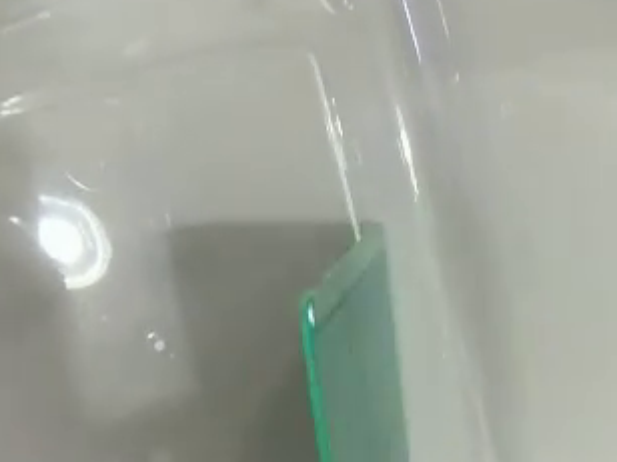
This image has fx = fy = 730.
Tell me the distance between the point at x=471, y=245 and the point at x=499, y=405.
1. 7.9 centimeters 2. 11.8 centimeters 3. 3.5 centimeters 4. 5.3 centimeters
4.

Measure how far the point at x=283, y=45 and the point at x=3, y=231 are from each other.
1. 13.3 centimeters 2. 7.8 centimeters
2.

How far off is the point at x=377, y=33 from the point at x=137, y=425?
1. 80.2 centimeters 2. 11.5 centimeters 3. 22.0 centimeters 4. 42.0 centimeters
2.

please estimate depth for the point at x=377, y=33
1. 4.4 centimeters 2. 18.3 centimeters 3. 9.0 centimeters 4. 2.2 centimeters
2.

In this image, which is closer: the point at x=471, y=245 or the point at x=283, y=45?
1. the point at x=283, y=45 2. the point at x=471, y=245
1.

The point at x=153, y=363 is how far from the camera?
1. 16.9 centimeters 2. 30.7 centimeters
1.

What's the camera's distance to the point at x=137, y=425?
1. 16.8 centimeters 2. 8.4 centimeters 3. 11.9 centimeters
1.

